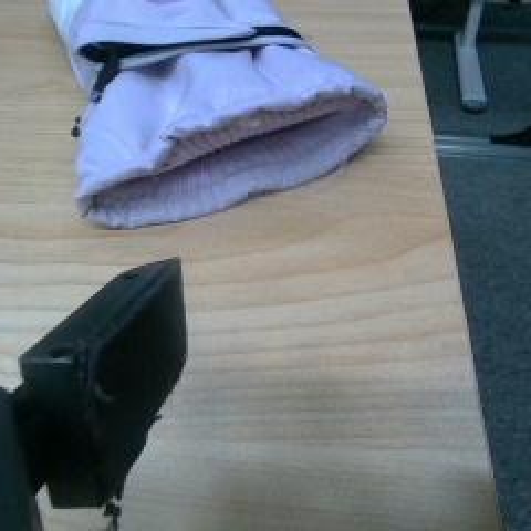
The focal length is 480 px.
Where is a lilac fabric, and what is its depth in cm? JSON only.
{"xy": [228, 116], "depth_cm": 16.0}
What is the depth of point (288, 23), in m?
0.303
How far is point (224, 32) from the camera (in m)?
0.194
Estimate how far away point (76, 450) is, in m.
0.065
